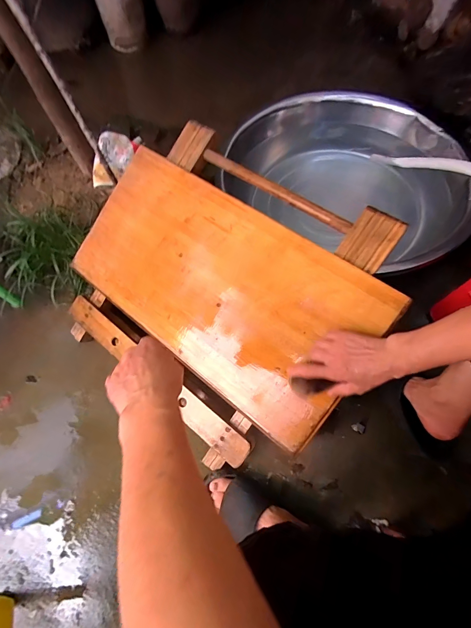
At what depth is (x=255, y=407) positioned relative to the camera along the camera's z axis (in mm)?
575

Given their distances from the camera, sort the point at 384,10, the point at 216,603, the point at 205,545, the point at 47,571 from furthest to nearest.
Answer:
the point at 384,10 → the point at 47,571 → the point at 205,545 → the point at 216,603

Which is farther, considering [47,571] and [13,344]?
[13,344]

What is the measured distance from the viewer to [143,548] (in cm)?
17.3

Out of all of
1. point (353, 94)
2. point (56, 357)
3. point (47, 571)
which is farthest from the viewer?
point (353, 94)

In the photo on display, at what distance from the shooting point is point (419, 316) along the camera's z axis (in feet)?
2.551

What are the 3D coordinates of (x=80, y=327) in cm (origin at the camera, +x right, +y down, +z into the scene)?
(-37.7, 3.2, 75.7)

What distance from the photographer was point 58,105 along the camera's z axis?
78.6 centimetres

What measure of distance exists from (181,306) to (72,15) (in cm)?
137.5

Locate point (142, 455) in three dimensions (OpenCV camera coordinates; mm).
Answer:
(-69, 105, 231)

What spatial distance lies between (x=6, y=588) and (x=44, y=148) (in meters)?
1.169

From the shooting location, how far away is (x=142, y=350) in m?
0.341

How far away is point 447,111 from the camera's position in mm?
788

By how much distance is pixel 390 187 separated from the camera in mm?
881

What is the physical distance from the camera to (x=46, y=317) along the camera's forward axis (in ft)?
2.644

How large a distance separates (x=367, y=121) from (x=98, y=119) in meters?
1.127

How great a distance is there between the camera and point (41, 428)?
2.266ft

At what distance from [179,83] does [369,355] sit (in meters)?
1.658

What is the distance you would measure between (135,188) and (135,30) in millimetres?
1056

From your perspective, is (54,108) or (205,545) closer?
(205,545)

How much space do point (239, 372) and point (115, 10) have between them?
1504 millimetres

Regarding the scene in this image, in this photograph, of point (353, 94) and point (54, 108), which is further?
point (353, 94)

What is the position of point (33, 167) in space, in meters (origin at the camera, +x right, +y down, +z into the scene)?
(-0.656, -0.476, 1.013)
